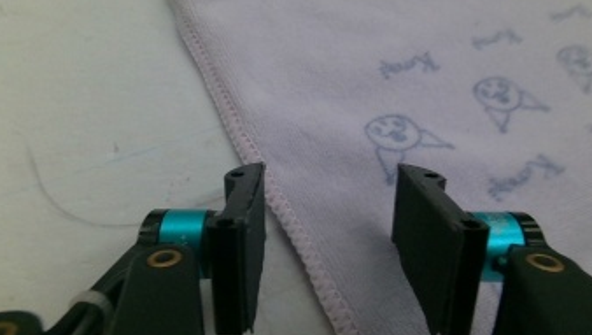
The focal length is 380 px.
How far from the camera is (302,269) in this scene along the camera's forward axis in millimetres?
104

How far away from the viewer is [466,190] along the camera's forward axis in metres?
0.11

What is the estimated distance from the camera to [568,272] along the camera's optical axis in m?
0.06

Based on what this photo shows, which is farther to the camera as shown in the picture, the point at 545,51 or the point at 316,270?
the point at 545,51

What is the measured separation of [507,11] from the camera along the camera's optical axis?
0.19 metres

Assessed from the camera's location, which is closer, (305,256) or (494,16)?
(305,256)

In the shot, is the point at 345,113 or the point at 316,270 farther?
the point at 345,113

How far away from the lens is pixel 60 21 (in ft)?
0.47

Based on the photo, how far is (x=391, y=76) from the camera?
149 mm

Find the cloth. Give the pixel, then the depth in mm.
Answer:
(449,72), 156 mm

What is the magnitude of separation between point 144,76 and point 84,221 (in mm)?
56

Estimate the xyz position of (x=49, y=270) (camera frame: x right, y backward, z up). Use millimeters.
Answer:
(-63, -95, -26)

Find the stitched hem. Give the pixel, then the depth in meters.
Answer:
(291, 221), 0.108 meters

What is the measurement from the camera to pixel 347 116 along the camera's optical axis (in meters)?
0.13

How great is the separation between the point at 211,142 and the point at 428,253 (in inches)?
2.96

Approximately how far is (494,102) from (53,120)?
15.5 cm

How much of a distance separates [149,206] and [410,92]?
0.10 m

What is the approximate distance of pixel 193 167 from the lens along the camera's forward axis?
0.12 meters

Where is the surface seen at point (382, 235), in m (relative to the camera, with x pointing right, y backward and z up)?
(0.022, -0.096, -0.017)
